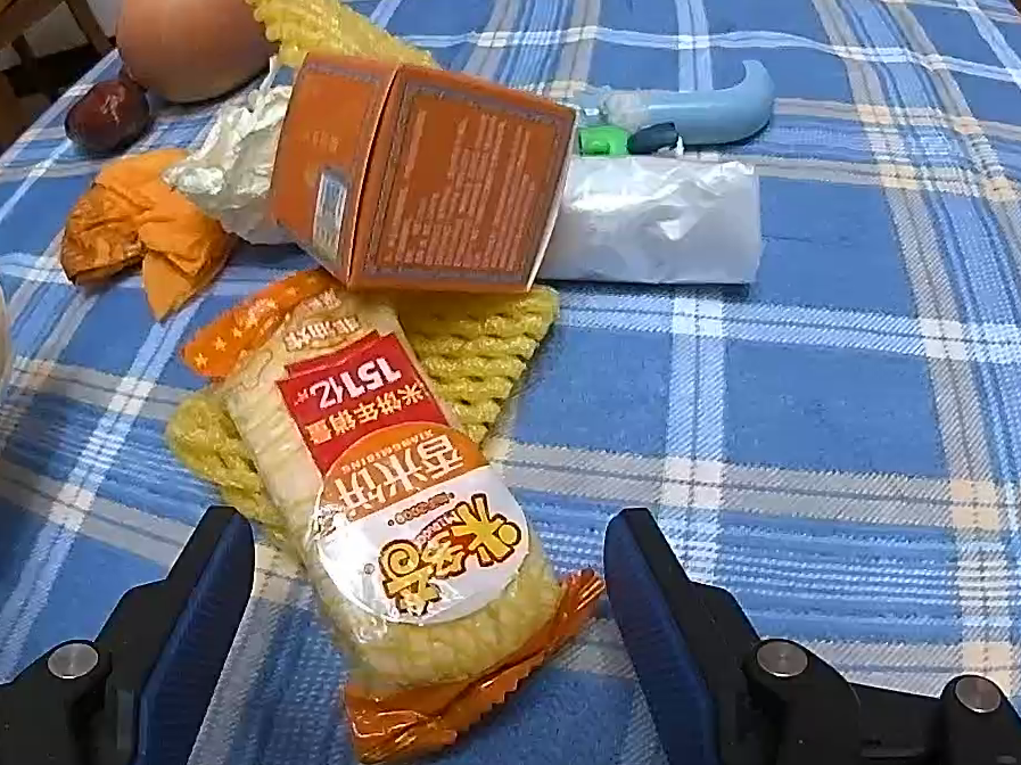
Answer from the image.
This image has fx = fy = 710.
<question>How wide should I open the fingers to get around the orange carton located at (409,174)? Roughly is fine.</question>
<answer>I'd estimate 0.04 meters.</answer>
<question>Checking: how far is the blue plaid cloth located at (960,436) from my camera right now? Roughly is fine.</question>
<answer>The blue plaid cloth located at (960,436) sits about 0.13 meters away.</answer>
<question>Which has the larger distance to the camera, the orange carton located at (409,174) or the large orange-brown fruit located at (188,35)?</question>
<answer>The large orange-brown fruit, I'd say.</answer>
